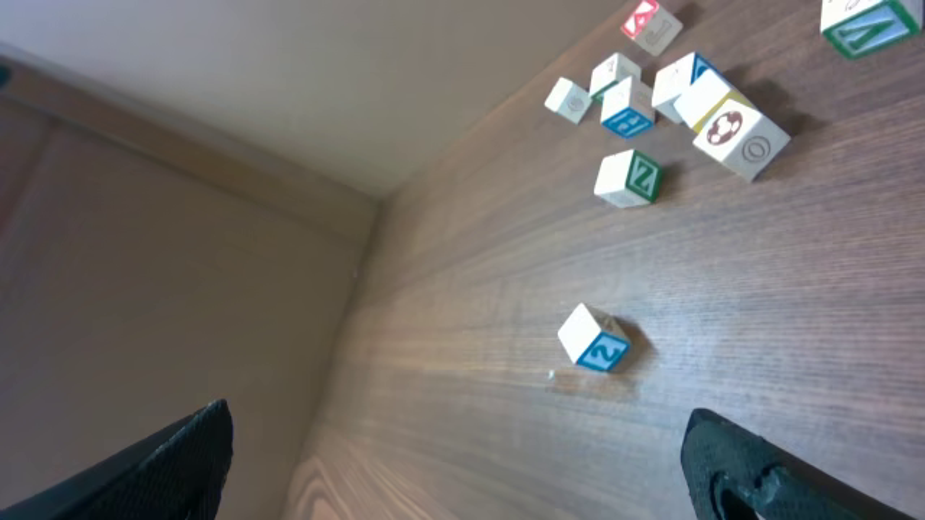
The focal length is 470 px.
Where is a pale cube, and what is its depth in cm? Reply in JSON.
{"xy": [740, 139], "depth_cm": 25.4}
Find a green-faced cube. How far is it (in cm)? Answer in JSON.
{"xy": [865, 23], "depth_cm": 22.9}
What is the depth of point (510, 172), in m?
0.553
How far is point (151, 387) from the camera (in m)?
0.854
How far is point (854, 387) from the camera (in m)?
0.195
